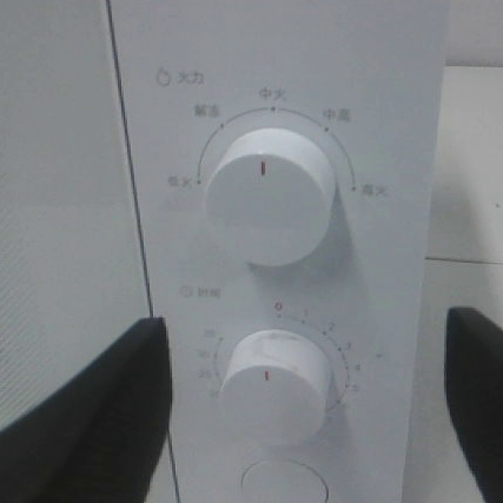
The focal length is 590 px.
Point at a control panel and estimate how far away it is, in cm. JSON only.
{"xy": [384, 55], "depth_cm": 16.1}
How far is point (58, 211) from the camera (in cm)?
19.8
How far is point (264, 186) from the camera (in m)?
0.16
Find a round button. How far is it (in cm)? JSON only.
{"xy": [282, 485], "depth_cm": 24.1}
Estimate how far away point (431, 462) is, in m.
0.31
